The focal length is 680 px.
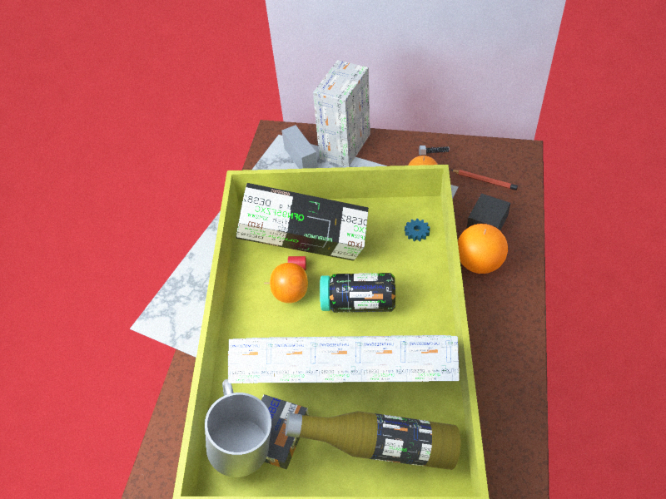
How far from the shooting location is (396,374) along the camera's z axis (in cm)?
84.9

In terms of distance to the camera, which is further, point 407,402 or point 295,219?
point 295,219

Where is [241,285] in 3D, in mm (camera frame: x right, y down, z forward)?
(-156, 62, 1163)

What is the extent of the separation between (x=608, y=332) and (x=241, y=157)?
1469 millimetres

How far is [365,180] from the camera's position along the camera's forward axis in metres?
1.239

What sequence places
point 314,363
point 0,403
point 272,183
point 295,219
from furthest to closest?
point 0,403 > point 272,183 > point 295,219 > point 314,363

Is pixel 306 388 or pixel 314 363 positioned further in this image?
pixel 306 388

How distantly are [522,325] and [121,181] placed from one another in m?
1.928

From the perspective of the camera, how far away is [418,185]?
1244mm

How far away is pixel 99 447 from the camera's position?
1.935 m

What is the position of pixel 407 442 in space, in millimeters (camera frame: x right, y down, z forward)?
(98, 255, 894)

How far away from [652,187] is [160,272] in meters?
1.763

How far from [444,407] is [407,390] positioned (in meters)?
0.060

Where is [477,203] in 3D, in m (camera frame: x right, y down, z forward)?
(0.257, -0.082, 1.206)

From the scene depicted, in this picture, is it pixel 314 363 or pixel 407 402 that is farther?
pixel 407 402

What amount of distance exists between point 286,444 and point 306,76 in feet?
2.971

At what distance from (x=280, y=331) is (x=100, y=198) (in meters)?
1.692

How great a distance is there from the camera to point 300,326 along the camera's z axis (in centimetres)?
110.5

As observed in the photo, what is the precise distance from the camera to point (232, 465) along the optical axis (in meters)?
0.886

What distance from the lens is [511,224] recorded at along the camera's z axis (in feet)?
3.993

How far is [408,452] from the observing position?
35.24 inches

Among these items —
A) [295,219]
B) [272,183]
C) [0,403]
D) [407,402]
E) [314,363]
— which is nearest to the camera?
[314,363]

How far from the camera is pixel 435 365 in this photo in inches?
33.37
